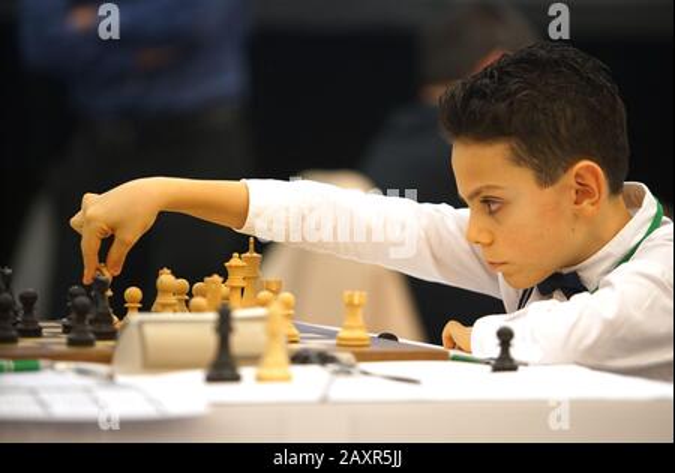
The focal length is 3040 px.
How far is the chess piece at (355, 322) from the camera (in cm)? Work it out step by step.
Opposite edges: (353, 290), (353, 347)
Physical span ~ 8.0 cm
Apparent span = 347 - 290 = 57 px
Distance from the camera = focal length * physical span / apparent span = 3040 * 8.0 / 57 = 426.7 cm
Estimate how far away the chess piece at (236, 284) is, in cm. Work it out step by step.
Opposite edges: (235, 252), (235, 308)
Physical span ~ 8.9 cm
Apparent span = 308 - 252 = 56 px
Distance from the camera = focal length * physical span / apparent span = 3040 * 8.9 / 56 = 483.1 cm
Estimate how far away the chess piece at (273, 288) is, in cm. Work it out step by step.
Opposite edges: (263, 287), (283, 287)
Physical span ~ 3.0 cm
Apparent span = 283 - 263 = 20 px
Distance from the camera = focal length * physical span / apparent span = 3040 * 3.0 / 20 = 456.0 cm
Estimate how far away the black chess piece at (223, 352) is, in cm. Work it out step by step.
Opposite edges: (222, 302), (224, 382)
Physical span ~ 9.0 cm
Apparent span = sqrt((224 - 222)**2 + (382 - 302)**2) = 80 px
Distance from the camera = focal length * physical span / apparent span = 3040 * 9.0 / 80 = 342.0 cm
